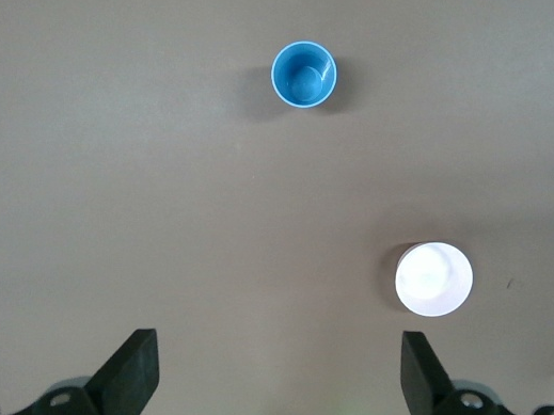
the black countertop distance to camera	No black countertop in view
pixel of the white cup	column 433, row 278
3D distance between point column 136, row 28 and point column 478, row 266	65.1 cm
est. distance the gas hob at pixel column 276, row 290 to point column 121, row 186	Not visible
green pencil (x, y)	Not visible
